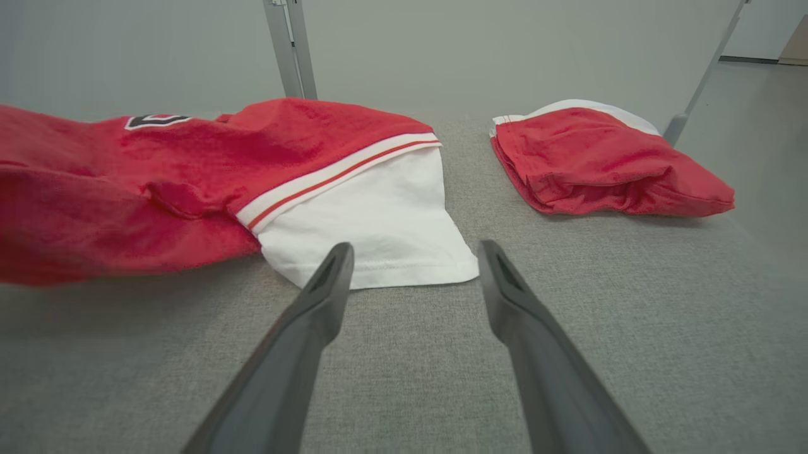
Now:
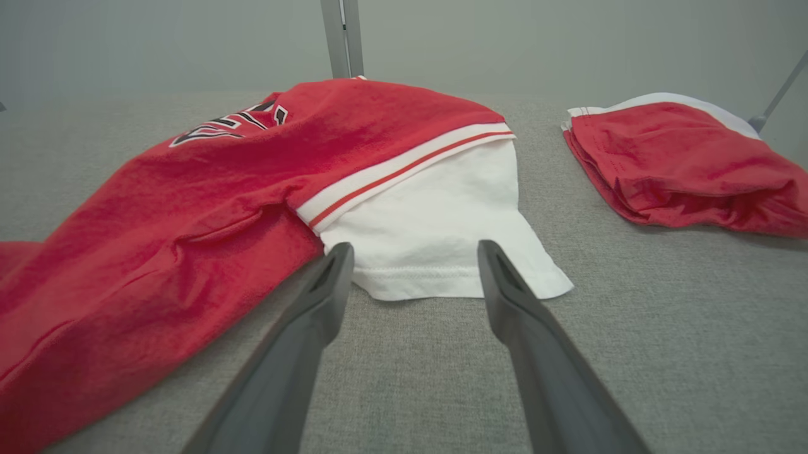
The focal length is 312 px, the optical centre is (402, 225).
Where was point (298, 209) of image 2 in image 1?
[237, 214]
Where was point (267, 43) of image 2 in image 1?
[218, 63]
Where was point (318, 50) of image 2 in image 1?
[269, 69]
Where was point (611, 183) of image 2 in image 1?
[524, 180]
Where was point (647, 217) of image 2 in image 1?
[553, 207]
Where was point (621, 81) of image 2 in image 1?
[556, 89]
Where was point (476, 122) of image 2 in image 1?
[406, 132]
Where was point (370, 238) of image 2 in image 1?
[303, 236]
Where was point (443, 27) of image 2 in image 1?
[389, 45]
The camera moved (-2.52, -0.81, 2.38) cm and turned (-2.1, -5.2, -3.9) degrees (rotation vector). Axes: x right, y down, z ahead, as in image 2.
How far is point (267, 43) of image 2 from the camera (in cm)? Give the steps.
In image 1: (218, 63)
Lens distortion: small
Without the rotation = (218, 63) rotated by (2.1, 5.2, 3.9) degrees = (262, 45)
Disparity in x = 262 - 267 = -5 px, too small to triangulate
Depth by eye ~ 68.1 cm
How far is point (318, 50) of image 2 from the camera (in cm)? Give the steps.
In image 1: (269, 69)
Lens distortion: small
Without the rotation = (269, 69) rotated by (2.1, 5.2, 3.9) degrees = (310, 52)
Disparity in x = 310 - 318 = -8 px, too small to triangulate
Depth by eye ~ 68.6 cm
